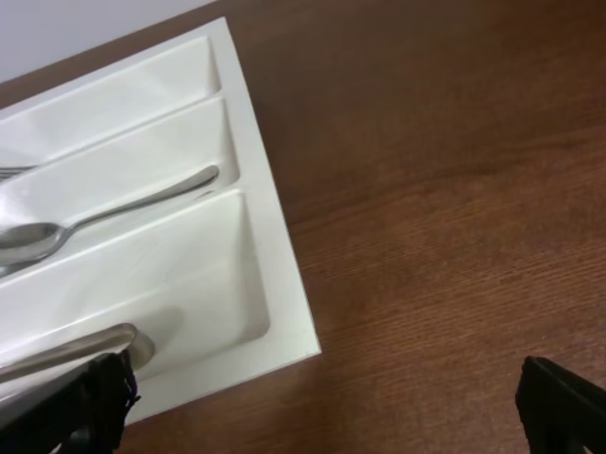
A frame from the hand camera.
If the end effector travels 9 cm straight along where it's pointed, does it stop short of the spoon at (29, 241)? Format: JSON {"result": true}
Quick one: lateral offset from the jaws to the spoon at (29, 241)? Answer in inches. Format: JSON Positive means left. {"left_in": 8.7}
